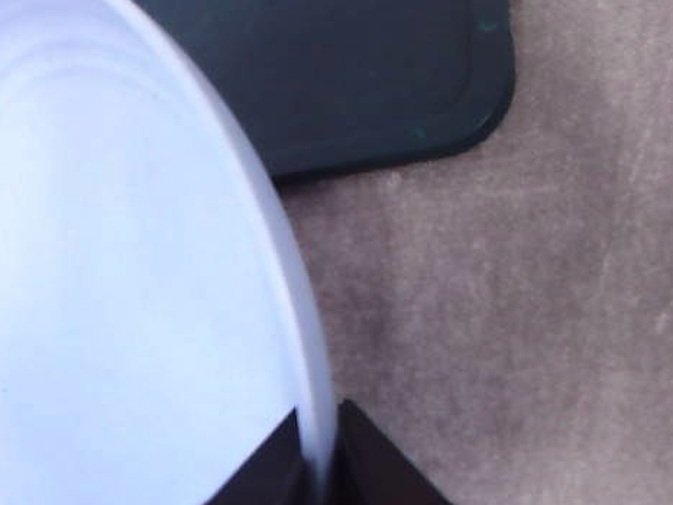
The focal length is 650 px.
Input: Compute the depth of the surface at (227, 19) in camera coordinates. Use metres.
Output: 0.275 m from the camera.
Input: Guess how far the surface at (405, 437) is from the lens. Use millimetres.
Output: Looks like 208 mm.
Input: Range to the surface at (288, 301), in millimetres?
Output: Around 97 mm.
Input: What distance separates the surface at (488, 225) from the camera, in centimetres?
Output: That's 21.2 cm.
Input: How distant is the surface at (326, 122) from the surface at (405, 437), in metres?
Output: It comes to 0.116 m.
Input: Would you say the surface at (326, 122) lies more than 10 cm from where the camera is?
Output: Yes.
